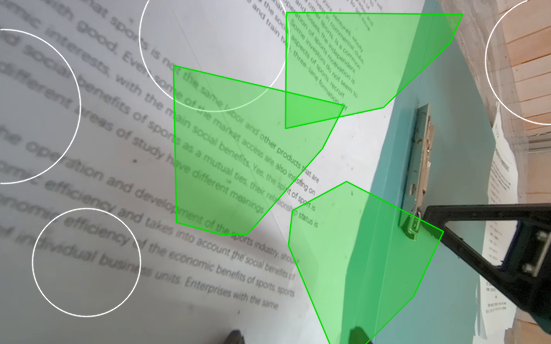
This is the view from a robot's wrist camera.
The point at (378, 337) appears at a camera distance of 0.150 metres.
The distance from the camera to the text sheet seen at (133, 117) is 0.080 metres.
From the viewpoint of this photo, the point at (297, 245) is 0.115 metres away.
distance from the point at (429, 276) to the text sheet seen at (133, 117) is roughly 0.230 metres
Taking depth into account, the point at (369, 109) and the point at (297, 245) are 0.092 metres apart.
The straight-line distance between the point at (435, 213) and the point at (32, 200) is 0.219 metres.
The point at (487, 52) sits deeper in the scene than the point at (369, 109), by 0.219 metres.
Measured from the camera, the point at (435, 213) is 0.188 metres away.
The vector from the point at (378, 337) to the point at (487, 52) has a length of 0.428 metres.
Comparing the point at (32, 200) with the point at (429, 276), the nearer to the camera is the point at (32, 200).
